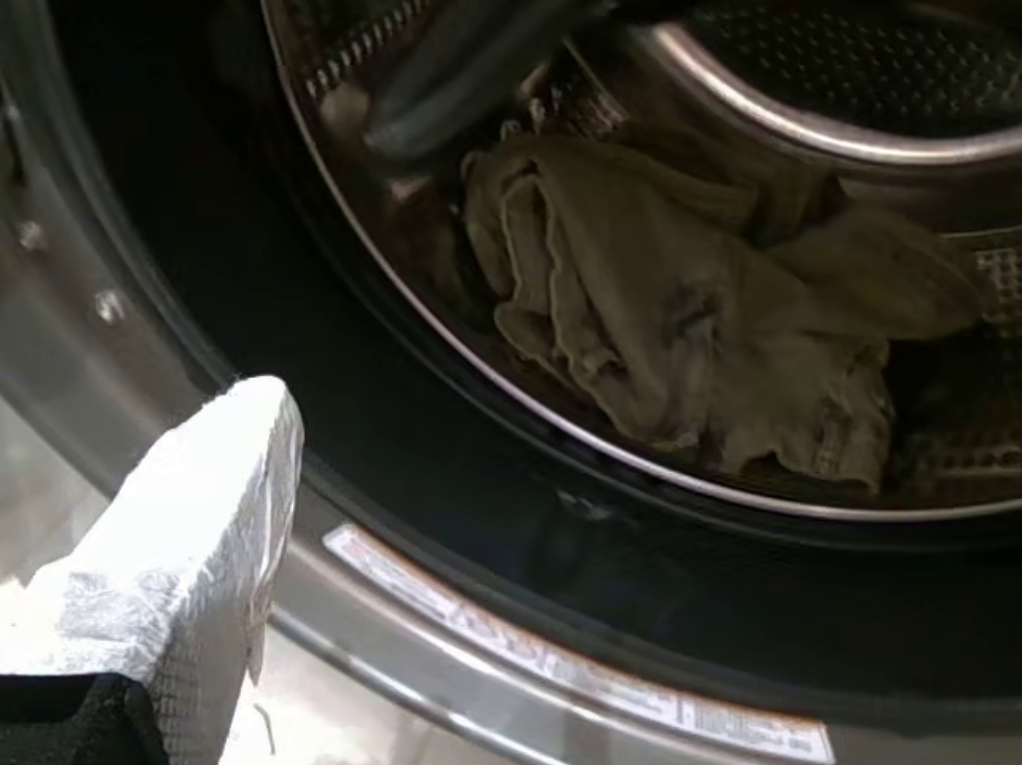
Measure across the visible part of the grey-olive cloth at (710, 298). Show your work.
Actual span ≈ 25.2 cm
Endpoints: (466, 204), (884, 365)
Span in pixels = √((884 − 466)² + (365 − 204)²) = 448 px
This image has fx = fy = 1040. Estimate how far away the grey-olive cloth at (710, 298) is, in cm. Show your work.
Depth = focal length × actual span / span in pixels = 1040 × 25.2 / 448 = 58.5 cm
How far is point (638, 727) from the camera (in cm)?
44.3
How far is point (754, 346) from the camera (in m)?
0.583
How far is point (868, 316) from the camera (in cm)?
60.1
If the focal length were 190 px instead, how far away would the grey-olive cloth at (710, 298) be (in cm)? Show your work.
Depth = focal length × actual span / span in pixels = 190 × 25.2 / 448 = 10.7 cm
